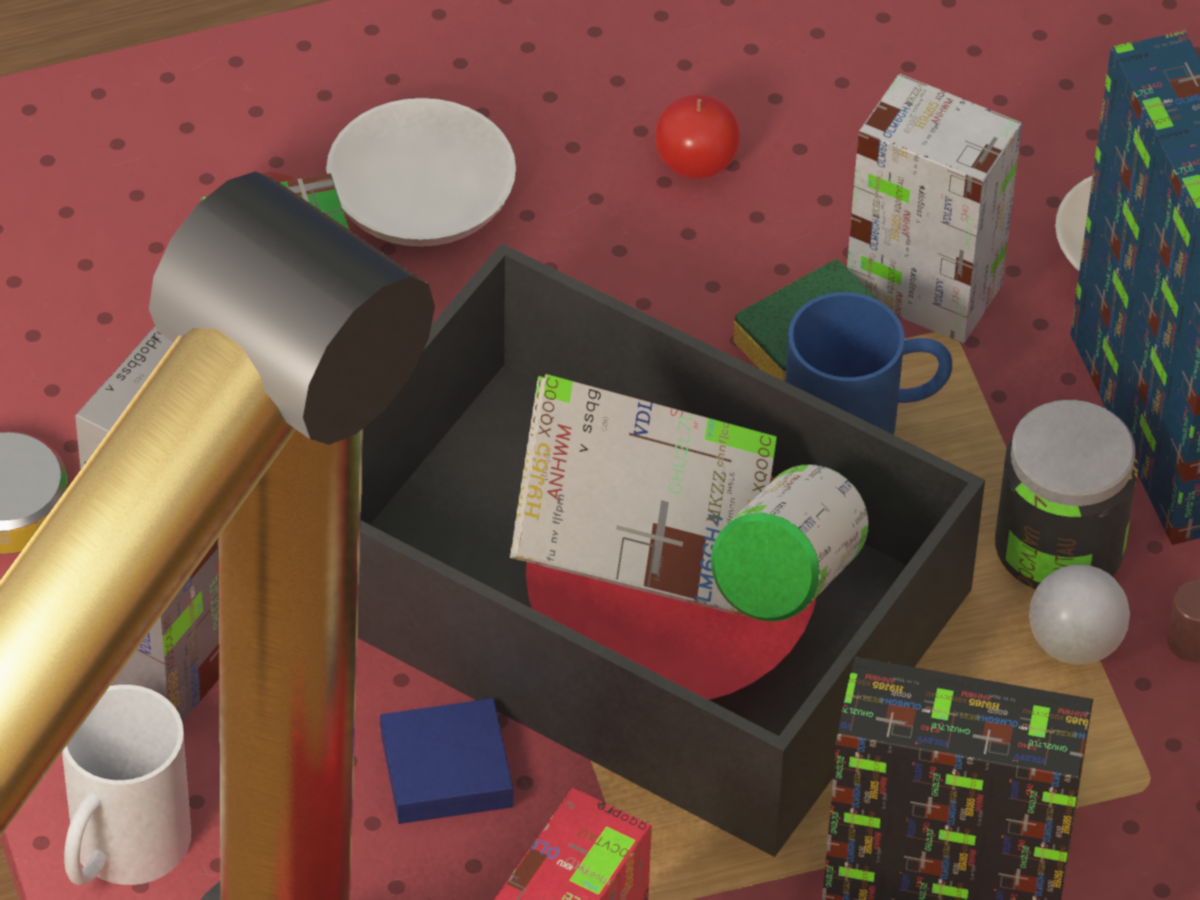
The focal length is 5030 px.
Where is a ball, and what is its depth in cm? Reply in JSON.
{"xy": [1079, 614], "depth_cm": 332.2}
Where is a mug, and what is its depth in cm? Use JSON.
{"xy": [858, 357], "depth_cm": 349.9}
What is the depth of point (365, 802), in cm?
329.1
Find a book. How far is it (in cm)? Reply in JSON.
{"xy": [633, 490], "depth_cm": 329.6}
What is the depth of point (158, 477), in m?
2.59
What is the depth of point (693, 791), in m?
3.27
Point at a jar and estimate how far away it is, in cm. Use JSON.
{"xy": [1065, 491], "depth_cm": 332.1}
